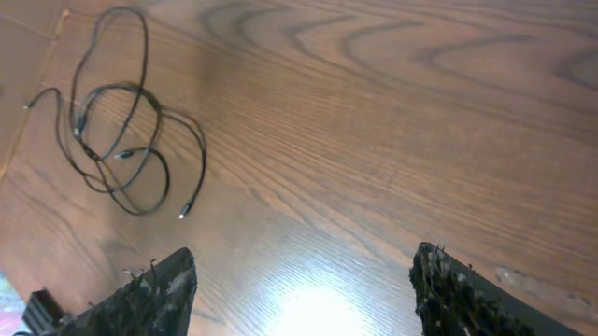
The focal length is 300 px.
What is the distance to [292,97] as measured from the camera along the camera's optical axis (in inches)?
17.24

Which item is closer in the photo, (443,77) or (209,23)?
(443,77)

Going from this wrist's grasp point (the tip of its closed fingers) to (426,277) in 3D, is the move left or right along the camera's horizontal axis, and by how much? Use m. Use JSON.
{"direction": "right", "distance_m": 0.038}

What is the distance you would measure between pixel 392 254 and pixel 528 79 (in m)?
0.23

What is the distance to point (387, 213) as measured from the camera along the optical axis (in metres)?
0.35

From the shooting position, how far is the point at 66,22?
0.79 meters

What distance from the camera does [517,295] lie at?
289 millimetres

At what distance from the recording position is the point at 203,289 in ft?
1.50

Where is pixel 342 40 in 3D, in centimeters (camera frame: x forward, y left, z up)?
(41.6, -6.4, 17.4)

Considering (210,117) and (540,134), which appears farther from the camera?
(210,117)

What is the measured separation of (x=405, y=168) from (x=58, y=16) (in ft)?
3.13

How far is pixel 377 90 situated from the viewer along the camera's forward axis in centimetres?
38.3

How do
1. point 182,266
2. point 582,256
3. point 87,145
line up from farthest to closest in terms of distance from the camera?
point 87,145 > point 582,256 > point 182,266

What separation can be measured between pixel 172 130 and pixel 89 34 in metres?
0.42

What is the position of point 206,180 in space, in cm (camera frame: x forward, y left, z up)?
(48.6, 14.3, -2.2)

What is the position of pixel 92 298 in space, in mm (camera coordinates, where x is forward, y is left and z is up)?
(569, 385, -250)

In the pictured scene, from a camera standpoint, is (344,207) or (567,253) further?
(344,207)

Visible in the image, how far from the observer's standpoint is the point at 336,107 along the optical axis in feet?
1.33

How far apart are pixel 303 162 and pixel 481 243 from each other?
22.5 cm

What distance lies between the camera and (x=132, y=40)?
642mm

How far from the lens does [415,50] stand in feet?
1.21

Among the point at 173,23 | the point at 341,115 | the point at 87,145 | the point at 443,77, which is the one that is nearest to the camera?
the point at 443,77

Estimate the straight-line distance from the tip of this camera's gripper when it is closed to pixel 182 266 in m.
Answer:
0.04

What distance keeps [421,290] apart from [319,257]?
0.30 meters

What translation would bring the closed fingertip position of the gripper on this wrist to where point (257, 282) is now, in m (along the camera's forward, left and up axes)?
(0.321, 0.053, -0.124)

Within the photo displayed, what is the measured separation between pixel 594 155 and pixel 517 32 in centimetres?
14.7

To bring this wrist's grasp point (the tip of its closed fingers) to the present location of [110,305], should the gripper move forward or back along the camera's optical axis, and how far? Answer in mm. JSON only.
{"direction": "back", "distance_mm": 31}
